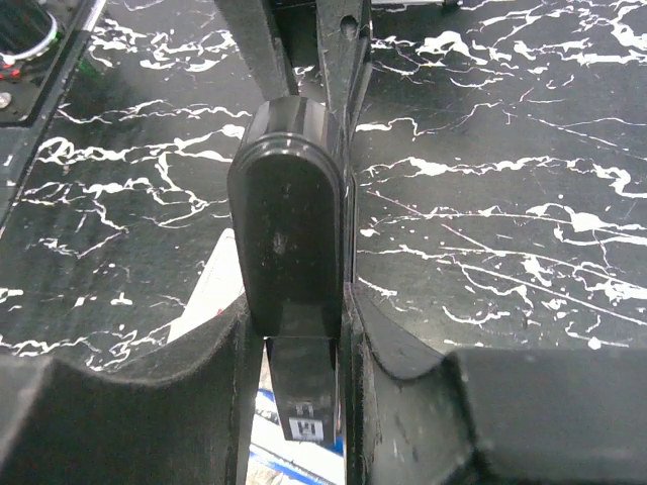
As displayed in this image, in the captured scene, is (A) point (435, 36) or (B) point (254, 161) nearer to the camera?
(B) point (254, 161)

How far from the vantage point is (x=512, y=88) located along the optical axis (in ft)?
1.02

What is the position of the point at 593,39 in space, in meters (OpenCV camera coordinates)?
(0.217, -0.166, 0.317)

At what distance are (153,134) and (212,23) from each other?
0.14m

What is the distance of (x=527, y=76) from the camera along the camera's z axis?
313 millimetres

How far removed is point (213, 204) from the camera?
0.31 meters

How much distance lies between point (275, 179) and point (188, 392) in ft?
0.18

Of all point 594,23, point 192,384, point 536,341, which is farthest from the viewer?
point 594,23

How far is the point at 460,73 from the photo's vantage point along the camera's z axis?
1.059 feet

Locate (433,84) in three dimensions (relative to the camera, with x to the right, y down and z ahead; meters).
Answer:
(0.089, -0.132, 0.323)

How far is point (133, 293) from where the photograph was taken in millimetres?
290

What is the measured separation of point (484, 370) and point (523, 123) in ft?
1.01

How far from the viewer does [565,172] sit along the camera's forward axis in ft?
0.91

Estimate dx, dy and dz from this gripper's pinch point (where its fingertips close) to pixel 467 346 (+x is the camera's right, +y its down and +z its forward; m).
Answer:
(0.096, 0.044, 0.093)

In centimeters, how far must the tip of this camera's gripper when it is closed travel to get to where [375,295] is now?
12.2

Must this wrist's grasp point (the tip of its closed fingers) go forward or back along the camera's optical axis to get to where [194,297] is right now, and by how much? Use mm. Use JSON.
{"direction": "forward", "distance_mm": 114}

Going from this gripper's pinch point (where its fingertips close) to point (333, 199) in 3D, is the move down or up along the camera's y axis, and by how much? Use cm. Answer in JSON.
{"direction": "up", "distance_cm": 2.9}

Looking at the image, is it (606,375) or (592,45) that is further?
(592,45)

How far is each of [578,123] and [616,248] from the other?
0.325ft

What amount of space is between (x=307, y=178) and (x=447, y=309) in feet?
0.60

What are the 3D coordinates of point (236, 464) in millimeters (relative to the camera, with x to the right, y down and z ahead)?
(-22, 55, 100)

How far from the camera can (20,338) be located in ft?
0.95

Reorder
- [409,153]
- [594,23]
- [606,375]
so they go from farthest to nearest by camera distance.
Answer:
1. [594,23]
2. [409,153]
3. [606,375]

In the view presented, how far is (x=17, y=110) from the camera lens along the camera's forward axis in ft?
1.24

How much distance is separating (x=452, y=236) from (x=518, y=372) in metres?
0.25

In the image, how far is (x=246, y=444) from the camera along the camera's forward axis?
113 millimetres

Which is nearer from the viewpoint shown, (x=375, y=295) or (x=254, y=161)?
(x=254, y=161)
